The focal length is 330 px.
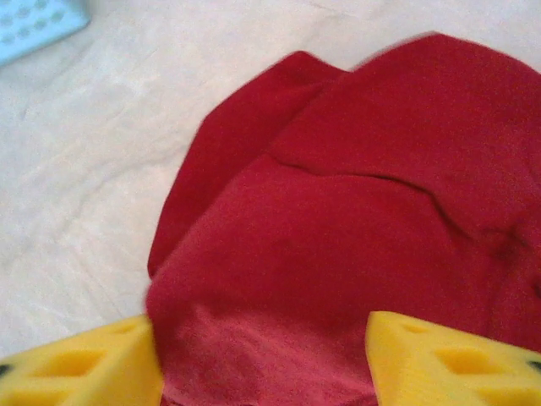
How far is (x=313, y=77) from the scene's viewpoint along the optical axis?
24.0 cm

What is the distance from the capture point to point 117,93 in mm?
269

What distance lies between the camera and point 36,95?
0.280m

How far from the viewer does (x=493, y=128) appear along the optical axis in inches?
6.61

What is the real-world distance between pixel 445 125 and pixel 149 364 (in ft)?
0.561

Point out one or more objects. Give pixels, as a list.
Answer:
- red cloth [355,194]

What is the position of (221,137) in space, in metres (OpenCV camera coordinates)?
(-0.031, -0.048, 0.238)

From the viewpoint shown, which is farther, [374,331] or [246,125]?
[246,125]

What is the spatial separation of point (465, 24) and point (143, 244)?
0.288m

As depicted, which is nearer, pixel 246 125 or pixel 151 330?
pixel 151 330

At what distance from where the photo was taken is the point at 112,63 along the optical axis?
27.2 cm

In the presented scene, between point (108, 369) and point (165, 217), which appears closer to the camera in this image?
point (108, 369)

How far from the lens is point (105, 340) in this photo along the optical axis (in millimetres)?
72

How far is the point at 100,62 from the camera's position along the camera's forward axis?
27.4cm

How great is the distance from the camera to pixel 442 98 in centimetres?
17.4

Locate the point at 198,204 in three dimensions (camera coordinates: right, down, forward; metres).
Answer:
(-0.045, 0.000, 0.224)

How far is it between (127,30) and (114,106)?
0.212 feet

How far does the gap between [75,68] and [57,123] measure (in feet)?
0.163
